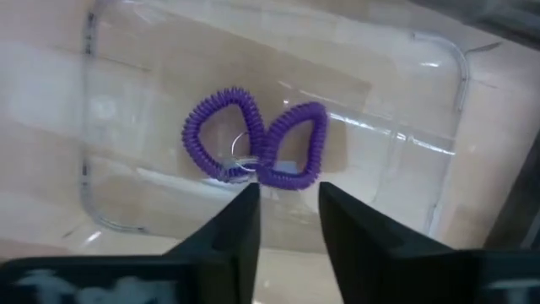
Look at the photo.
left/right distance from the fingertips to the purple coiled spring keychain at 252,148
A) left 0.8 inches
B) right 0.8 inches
A
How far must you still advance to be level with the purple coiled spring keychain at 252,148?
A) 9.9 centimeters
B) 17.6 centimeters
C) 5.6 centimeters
C
